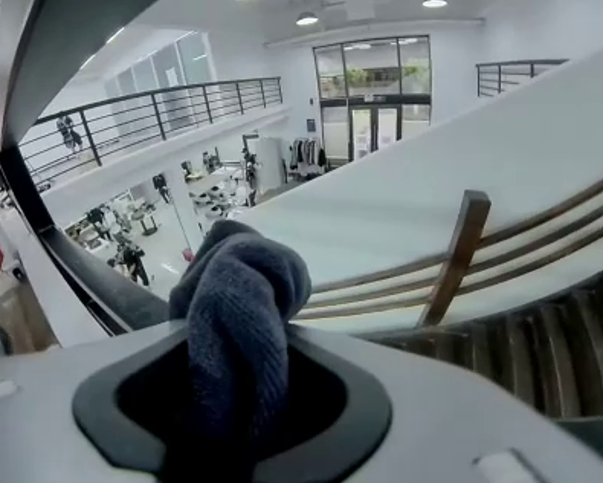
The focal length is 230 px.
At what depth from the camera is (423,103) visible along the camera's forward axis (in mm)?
6061

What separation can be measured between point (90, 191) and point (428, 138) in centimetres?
342.9

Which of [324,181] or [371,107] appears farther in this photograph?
[371,107]

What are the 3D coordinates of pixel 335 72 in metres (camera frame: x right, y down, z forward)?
(1.311, -5.148, 6.246)

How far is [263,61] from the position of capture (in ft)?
18.858

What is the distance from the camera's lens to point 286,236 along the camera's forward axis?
207.7 cm

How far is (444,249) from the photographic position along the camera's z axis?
5.187ft

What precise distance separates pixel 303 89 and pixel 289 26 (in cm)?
199.5

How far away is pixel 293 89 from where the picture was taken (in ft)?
21.853

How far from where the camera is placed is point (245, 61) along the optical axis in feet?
16.415

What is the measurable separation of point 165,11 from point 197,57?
1708 mm

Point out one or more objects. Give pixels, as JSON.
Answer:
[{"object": "dark blue-grey cloth", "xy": [241, 314]}]

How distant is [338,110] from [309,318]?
6.789 m

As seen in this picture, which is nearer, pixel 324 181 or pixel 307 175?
pixel 324 181

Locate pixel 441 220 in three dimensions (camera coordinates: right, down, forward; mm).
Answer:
(930, -114, 1491)

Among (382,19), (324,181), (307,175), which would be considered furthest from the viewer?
(307,175)

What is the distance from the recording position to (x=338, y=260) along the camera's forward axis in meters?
2.000

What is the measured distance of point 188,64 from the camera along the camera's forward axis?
13.381ft
